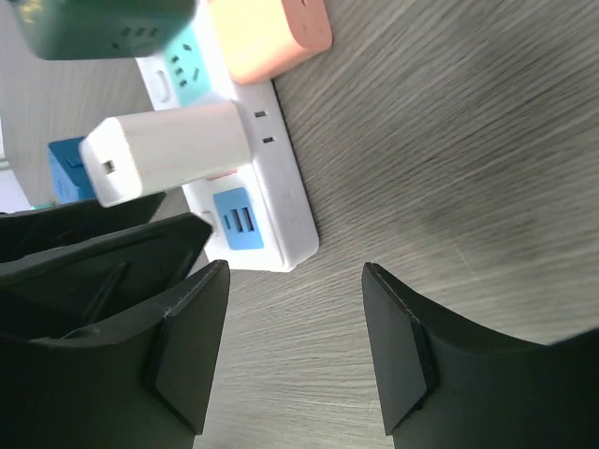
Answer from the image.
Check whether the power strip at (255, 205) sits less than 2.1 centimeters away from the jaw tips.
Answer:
no
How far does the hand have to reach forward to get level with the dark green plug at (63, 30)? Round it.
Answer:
6 centimeters
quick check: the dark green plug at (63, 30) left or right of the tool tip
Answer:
left
